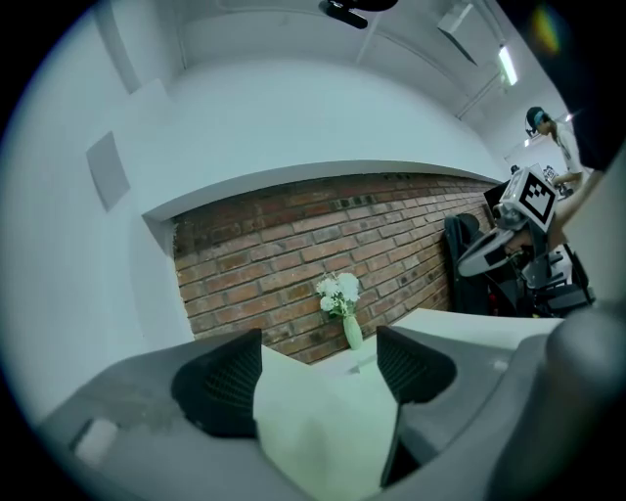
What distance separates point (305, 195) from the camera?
60.2 centimeters or so.

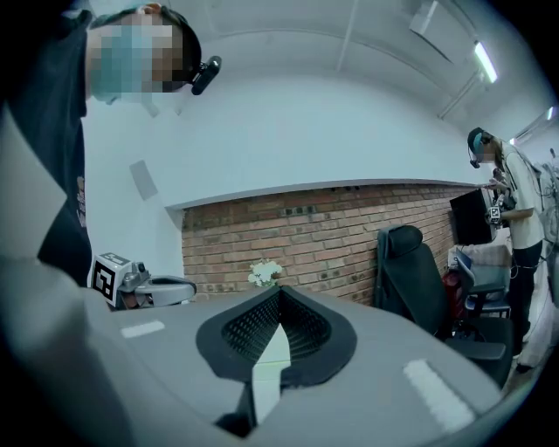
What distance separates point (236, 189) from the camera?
67.4 centimeters or so.

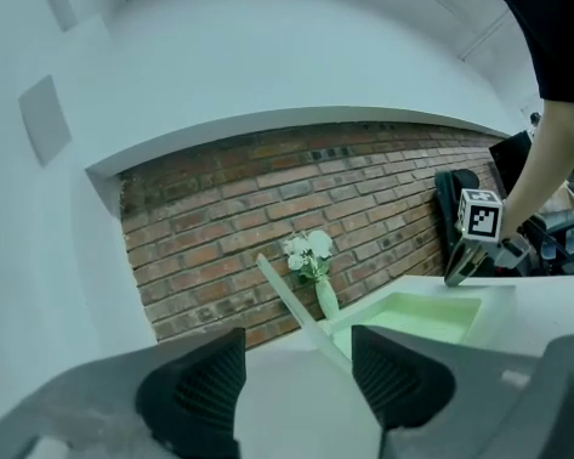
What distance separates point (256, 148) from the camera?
64.6 centimeters or so.

